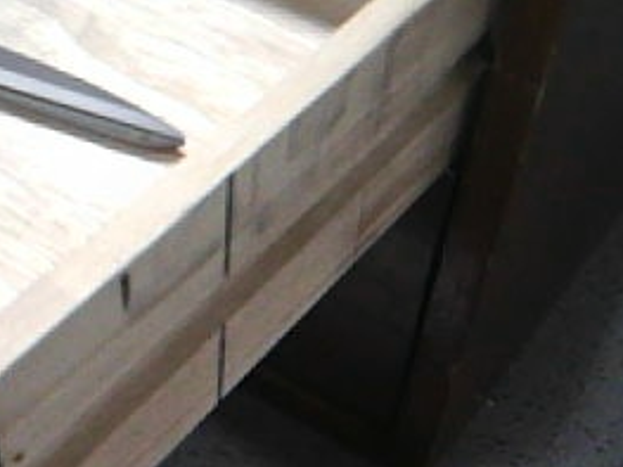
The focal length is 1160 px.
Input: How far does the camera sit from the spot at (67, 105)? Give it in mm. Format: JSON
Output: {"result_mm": 266}
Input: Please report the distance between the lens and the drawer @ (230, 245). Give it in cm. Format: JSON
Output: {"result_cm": 19.7}
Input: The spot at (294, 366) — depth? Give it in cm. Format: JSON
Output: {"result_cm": 34.6}
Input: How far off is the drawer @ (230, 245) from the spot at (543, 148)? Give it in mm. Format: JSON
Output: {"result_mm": 108}
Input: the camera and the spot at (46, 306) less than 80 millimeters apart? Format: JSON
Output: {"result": false}
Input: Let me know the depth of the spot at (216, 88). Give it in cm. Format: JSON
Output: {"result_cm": 27.7}
